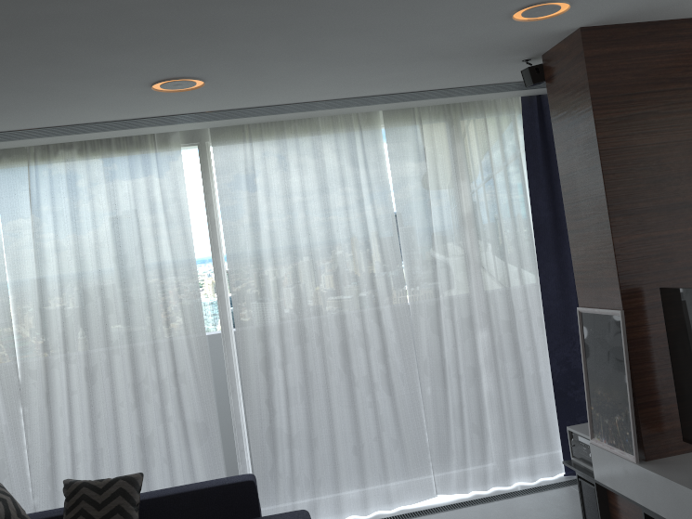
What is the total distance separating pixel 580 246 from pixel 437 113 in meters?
1.69

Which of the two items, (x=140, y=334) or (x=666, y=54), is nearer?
(x=666, y=54)

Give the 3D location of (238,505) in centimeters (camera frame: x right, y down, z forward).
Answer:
(-58, 133, 458)

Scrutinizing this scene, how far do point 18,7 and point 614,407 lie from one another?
3.07 m

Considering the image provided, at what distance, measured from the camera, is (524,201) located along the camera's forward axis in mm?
5442

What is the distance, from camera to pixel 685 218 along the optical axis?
3.81m

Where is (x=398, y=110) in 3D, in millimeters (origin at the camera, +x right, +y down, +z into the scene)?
(350, -988, 5364)

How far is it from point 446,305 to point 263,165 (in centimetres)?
150

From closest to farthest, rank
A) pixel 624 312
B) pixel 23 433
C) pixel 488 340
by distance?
pixel 624 312 < pixel 23 433 < pixel 488 340

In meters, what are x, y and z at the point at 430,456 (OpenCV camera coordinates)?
(0.55, 1.27, 5.33)

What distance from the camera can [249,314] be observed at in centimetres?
524

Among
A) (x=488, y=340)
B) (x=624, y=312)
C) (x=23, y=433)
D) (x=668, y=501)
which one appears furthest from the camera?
(x=488, y=340)

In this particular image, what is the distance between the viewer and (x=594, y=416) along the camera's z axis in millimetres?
4179

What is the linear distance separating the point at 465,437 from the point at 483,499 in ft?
1.30

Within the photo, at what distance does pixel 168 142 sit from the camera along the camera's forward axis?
205 inches

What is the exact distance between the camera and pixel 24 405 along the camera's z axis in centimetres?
506

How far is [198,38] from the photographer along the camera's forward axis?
10.6 feet

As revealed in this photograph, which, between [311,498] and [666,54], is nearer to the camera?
[666,54]

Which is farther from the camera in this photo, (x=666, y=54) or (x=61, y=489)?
(x=61, y=489)

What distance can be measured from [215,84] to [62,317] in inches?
76.4

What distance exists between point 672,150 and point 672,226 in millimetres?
361

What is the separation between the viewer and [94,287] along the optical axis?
5.16 meters

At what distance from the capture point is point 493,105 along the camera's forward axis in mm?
5457
